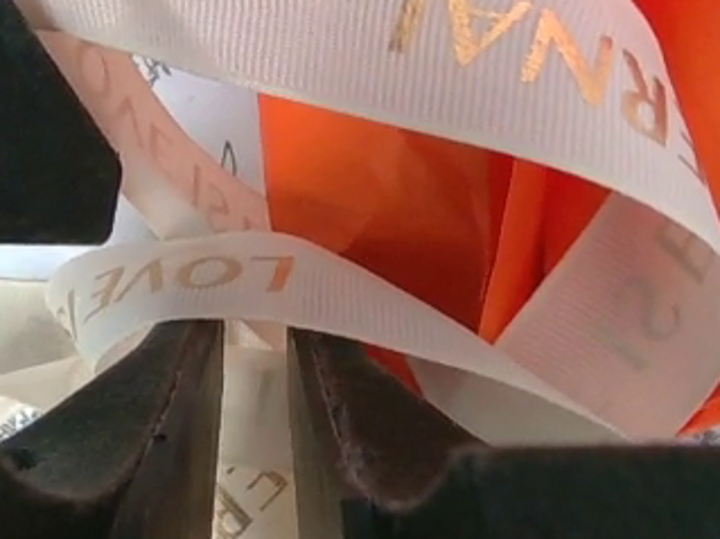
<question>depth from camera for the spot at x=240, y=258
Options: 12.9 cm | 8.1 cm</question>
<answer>12.9 cm</answer>
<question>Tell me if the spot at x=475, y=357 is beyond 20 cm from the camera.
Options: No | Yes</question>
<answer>No</answer>
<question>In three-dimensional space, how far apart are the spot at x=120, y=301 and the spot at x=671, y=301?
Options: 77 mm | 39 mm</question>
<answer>77 mm</answer>
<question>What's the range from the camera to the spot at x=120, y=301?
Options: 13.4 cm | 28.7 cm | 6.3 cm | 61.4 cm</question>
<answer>13.4 cm</answer>
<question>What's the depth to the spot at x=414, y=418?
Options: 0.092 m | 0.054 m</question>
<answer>0.092 m</answer>
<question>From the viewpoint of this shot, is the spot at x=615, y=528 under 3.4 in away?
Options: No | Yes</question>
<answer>Yes</answer>
